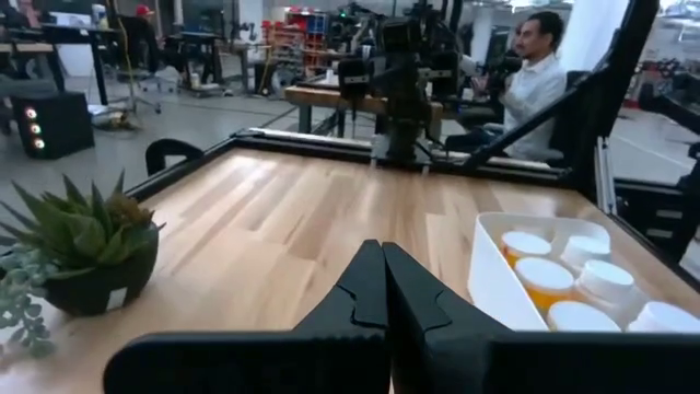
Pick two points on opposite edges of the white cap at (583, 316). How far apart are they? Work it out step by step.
Real size ≈ 4.3 cm
Edge pixels: (547, 316), (606, 316)
Size in the image = 606 - 547 = 59 px
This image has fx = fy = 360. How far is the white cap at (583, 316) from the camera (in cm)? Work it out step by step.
Depth = focal length × real size / size in the image = 360 × 4.3 / 59 = 26.2 cm
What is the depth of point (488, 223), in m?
0.373
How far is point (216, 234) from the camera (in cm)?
45.2
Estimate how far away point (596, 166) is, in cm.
66.9
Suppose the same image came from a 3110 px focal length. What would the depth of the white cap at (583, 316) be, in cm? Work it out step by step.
Depth = focal length × real size / size in the image = 3110 × 4.3 / 59 = 226.7 cm
